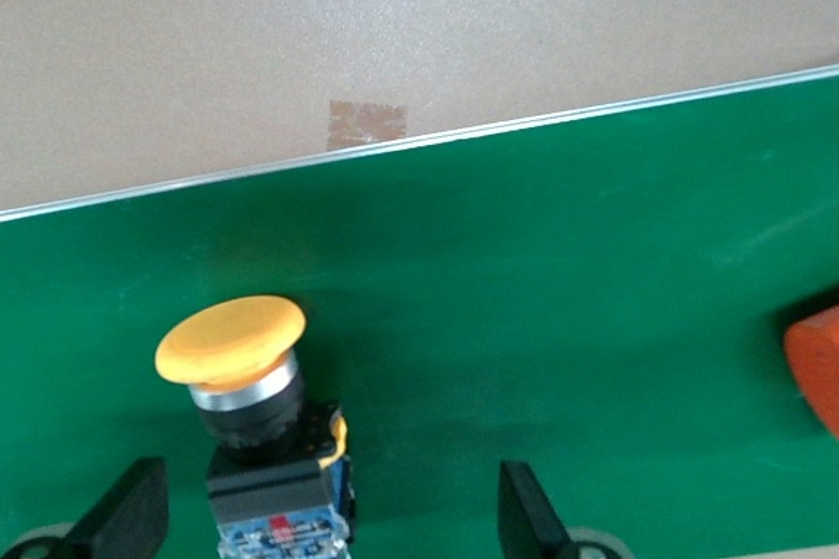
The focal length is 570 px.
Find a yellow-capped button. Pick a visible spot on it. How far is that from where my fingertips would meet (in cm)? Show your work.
Where the fingertips would meet: at (338, 476), depth ≈ 16.4 cm
Yellow-capped button: at (233, 341), depth ≈ 14.3 cm
Ahead = object depth - fingertip depth = 14.3 - 16.4 = -2.1 cm
Right of the fingertips ≈ -2.5 cm
Down from the fingertips ≈ -4.2 cm
Total distance = √(ahead² + right² + down²) = √((-2.1)² + (-2.5)² + (-4.2)²) = 5.3 cm
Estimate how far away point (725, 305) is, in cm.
15.9
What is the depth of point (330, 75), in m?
0.210
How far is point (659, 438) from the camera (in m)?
0.172
